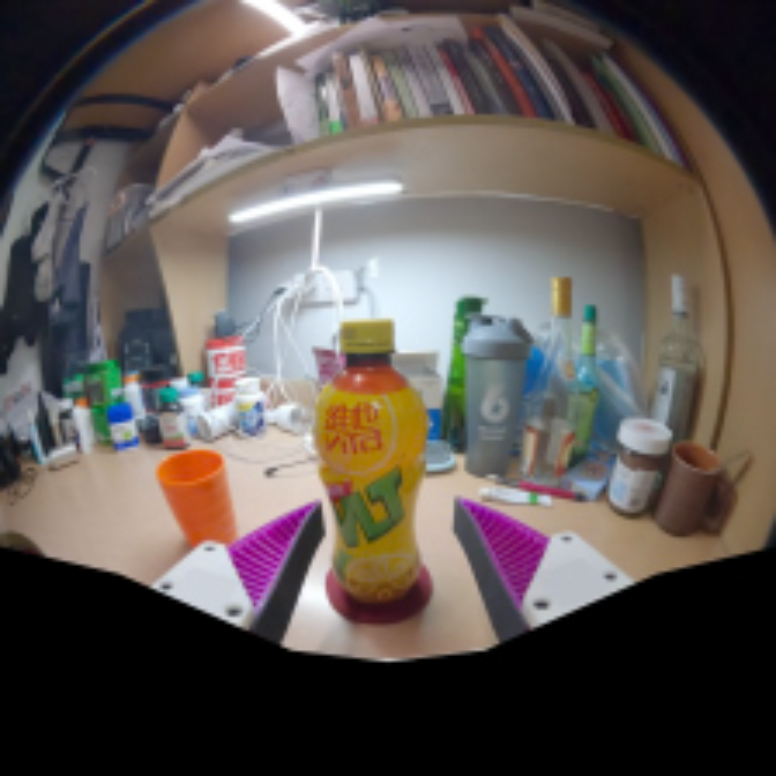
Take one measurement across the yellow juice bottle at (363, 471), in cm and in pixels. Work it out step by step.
Real size ≈ 5.6 cm
Opposite edges: (321, 473), (425, 469)
Size in the image = √((425 − 321)² + (473 − 469)²) = 104 px
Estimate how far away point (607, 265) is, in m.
0.521
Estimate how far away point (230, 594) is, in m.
0.064
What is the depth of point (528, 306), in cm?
61.1
